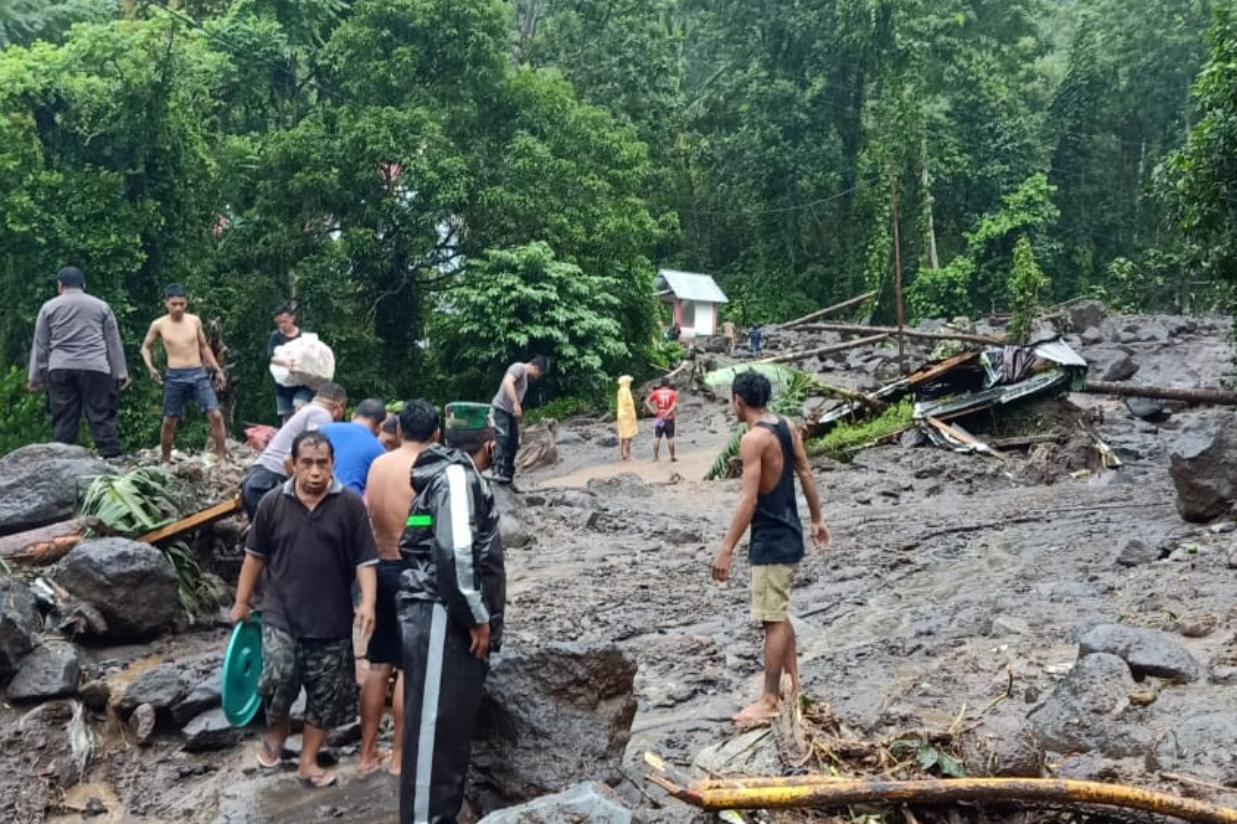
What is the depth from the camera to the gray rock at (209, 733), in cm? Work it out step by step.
Opposite edges: (182, 746), (246, 731)
Real span across the view ≈ 38.8 cm
Span in the image = √((246 - 182)² + (746 - 731)²) = 66 px
Focal length ≈ 1240 px
Distance from the camera = focal length × real span / span in the image = 1240 × 38.8 / 66 = 729.0 cm
